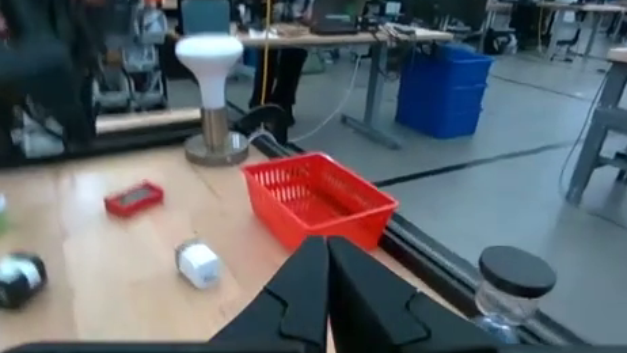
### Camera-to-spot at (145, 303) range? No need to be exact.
Approximately 0.4 metres

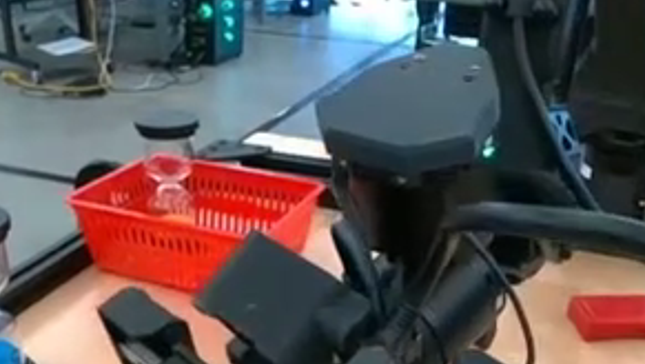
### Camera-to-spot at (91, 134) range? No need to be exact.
Approximately 3.4 metres

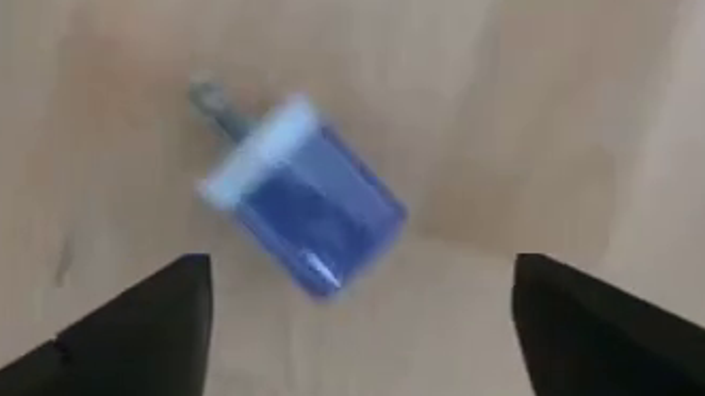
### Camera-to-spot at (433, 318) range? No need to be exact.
Approximately 0.2 metres

